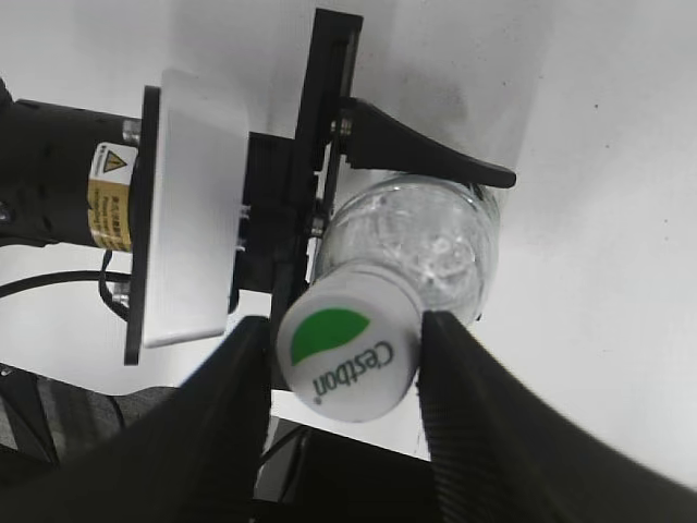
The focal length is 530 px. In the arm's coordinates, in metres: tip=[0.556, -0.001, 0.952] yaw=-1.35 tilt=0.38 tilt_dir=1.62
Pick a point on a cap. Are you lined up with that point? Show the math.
Cap: at (349, 347)
Spot straight below the gripper: (349, 348)
Error right in the picture: about 0.000 m
Error up in the picture: about 0.000 m
Picture right, in the arm's axes = (cos(yaw), sin(yaw)) = (cos(-1.35), sin(-1.35)) = (0.219, -0.976)
Picture up, in the arm's axes = (-sin(yaw), cos(yaw)) = (0.976, 0.219)
Move = error right * picture right + error up * picture up = 0.000 * (0.219, -0.976) + 0.000 * (0.976, 0.219) = (0.000, 0.000) m
Target = tip + move = (0.556, -0.001) + (0.000, 0.000) = (0.556, -0.001) m
Distance to move = sqrt(0.000^2 + 0.000^2) = 0.000 m
Lined up (within 0.02 m)? 0.000 < 0.02, so yes
